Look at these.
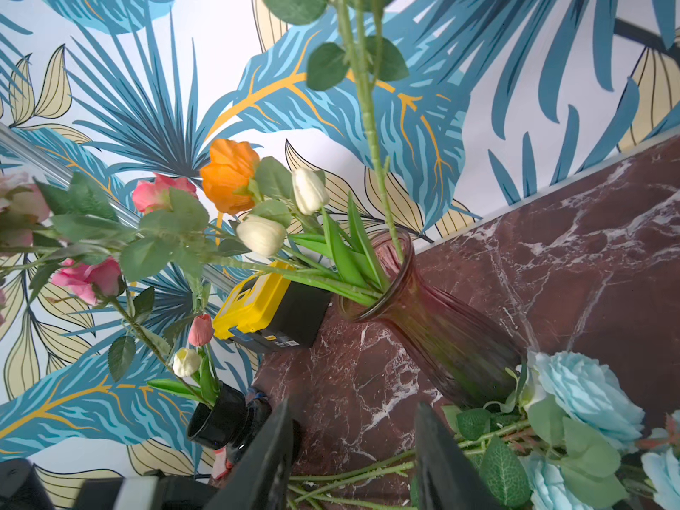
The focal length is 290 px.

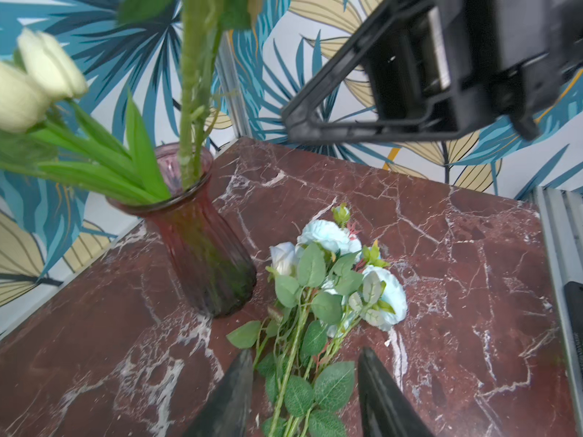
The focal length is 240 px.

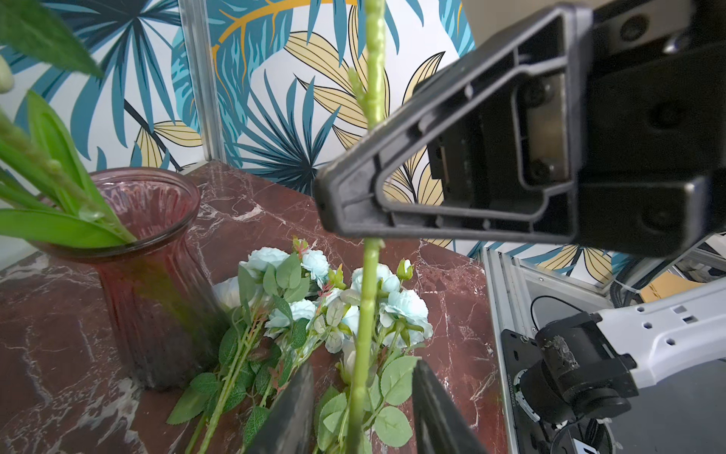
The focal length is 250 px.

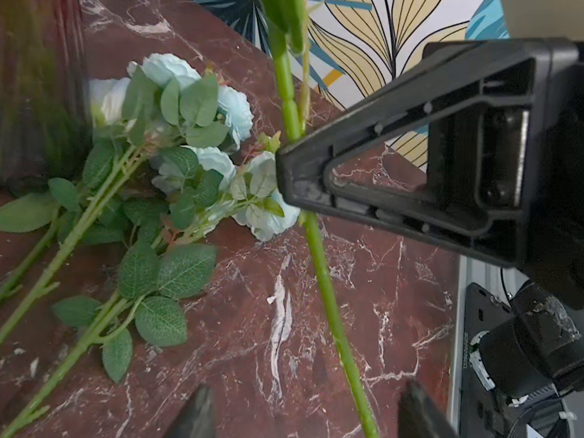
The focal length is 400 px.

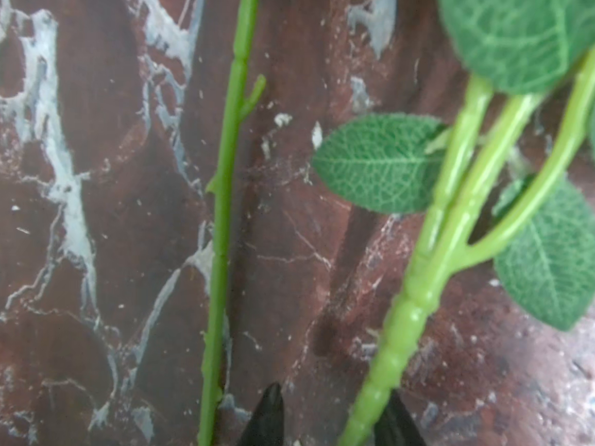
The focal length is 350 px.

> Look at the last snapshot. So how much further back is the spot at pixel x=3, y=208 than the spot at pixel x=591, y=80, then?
Approximately 4.5 in.
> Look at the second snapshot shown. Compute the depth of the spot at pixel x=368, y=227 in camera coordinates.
Roughly 17.9 in.
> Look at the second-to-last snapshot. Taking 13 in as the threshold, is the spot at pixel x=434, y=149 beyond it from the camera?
No
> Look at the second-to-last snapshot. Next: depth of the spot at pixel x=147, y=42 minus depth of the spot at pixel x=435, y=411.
Approximately 16.6 in.
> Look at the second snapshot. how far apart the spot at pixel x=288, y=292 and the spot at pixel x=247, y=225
It comes to 8.8 in.
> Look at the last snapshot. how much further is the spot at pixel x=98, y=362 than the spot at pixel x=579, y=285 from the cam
The spot at pixel x=98, y=362 is farther by 3.6 in.
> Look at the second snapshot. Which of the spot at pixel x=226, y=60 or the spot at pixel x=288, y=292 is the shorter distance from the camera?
It looks like the spot at pixel x=288, y=292 is nearer.
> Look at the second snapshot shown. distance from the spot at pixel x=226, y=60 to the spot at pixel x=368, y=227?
Approximately 20.7 in.
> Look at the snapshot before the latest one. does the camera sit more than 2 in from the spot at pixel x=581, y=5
Yes
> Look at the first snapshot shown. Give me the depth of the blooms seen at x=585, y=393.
It's 7.9 in away.
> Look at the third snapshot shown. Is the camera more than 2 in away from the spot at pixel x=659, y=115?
Yes
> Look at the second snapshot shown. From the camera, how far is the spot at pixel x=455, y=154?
It's roughly 20.1 in from the lens.
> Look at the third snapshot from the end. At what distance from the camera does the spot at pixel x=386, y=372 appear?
The camera is 10.8 in from the spot at pixel x=386, y=372.
